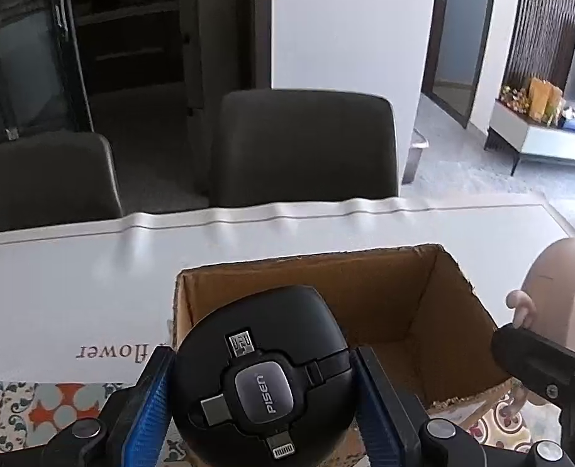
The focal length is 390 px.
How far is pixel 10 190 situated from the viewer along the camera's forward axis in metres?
0.590

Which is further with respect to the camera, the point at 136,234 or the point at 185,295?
the point at 136,234

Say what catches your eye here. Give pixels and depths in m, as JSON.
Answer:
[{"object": "cardboard box", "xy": [377, 298], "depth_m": 0.371}, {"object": "round black charger", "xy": [264, 384], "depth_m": 0.091}, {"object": "table", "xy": [16, 296], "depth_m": 0.458}]

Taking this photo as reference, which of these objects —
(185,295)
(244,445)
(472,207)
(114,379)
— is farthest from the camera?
(472,207)

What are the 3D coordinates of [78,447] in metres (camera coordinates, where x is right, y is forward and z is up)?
(-0.042, 0.062, -0.043)

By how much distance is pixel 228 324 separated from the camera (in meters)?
0.102

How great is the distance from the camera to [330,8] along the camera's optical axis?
3.889 ft

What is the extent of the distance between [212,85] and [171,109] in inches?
55.57

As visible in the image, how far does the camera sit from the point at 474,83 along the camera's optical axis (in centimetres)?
261.7

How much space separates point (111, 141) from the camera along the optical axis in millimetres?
2398

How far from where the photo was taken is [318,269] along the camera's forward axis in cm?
32.9

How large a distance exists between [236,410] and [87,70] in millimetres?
3588

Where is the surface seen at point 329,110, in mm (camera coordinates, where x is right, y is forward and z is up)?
(87, 758, 250)

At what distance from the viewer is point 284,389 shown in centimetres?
9.1

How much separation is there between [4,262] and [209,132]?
130.3 centimetres

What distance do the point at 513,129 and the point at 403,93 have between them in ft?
4.321

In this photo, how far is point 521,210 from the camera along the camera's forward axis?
67.4 centimetres

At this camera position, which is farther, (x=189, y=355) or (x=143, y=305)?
(x=143, y=305)
